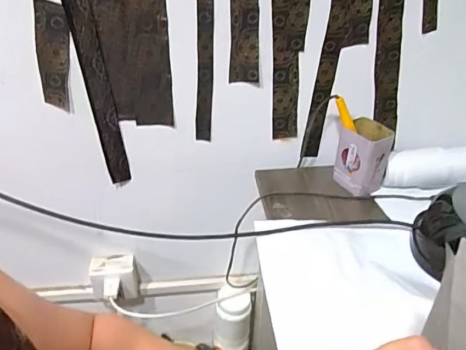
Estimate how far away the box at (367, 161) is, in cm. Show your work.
Endpoints: (362, 117), (362, 196)
Physical span: about 13.9 cm
Apparent span = 196 - 117 = 79 px
Focal length: about 430 px
Depth = focal length * physical span / apparent span = 430 * 13.9 / 79 = 75.7 cm
